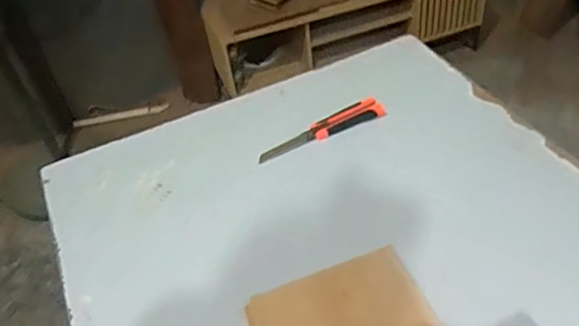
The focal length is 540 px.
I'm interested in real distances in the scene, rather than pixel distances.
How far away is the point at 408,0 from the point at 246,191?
5.293 feet

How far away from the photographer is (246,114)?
0.904 m

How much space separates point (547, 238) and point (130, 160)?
0.637m

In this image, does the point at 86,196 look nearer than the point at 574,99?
Yes

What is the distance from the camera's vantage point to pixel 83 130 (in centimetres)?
224.7

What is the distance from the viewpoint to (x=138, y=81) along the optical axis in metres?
2.384

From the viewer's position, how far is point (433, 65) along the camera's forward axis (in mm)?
944

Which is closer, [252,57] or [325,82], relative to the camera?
[325,82]

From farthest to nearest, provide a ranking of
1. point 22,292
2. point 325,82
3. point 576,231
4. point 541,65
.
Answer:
point 541,65
point 22,292
point 325,82
point 576,231

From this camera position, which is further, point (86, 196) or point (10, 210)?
point (10, 210)

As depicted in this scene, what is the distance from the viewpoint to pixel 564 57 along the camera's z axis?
2.366m

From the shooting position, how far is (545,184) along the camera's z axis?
73.6 centimetres

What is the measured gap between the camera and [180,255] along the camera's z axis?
71.2 cm

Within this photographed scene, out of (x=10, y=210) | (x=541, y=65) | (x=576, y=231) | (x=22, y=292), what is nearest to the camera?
(x=576, y=231)

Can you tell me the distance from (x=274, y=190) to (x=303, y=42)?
4.949ft

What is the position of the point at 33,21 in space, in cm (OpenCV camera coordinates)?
(-87.0, -48.1, 191.7)

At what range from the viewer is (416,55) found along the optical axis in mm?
977

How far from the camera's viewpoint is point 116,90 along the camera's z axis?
2.374m

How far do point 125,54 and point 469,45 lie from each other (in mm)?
1561

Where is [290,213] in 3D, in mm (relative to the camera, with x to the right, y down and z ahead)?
(2, 72, 759)

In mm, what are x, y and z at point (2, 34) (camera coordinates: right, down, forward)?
(-946, -426, 1868)

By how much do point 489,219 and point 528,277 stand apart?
0.096 m

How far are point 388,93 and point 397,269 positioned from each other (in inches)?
15.31
